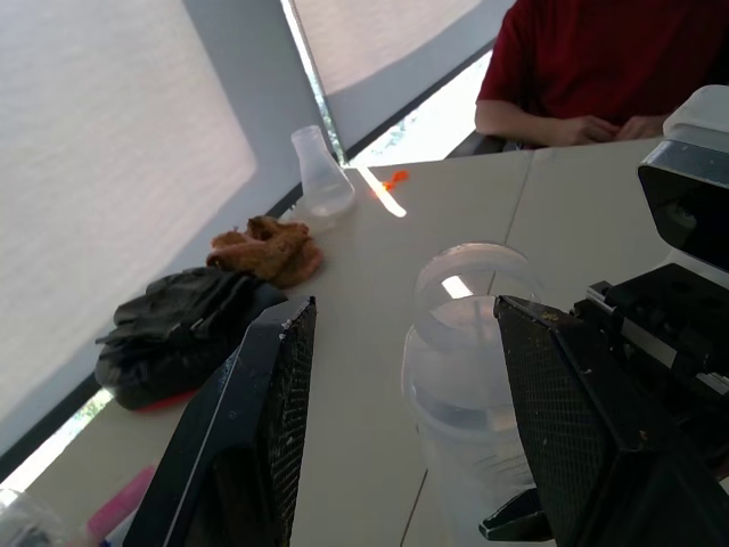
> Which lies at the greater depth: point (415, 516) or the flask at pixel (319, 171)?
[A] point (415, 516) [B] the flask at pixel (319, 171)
B
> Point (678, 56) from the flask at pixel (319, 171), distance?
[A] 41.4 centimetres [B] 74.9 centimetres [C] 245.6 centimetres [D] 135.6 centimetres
B
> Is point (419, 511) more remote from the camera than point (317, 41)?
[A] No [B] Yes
A
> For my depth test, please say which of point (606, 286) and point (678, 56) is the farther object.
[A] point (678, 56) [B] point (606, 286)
A
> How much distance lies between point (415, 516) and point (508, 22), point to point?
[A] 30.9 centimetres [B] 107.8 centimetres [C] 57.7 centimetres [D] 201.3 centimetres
B
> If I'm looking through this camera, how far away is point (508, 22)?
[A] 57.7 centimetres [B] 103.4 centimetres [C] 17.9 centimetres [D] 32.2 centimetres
B
